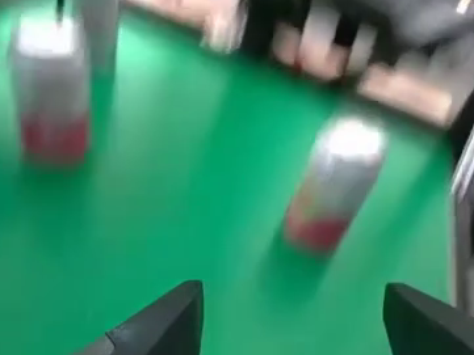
A ruler laid along the white can at column 46, row 46 would read about 131 mm.
